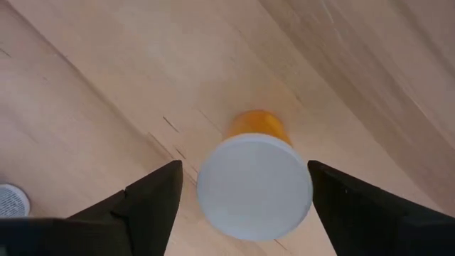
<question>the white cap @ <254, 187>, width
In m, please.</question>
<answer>0.043</answer>
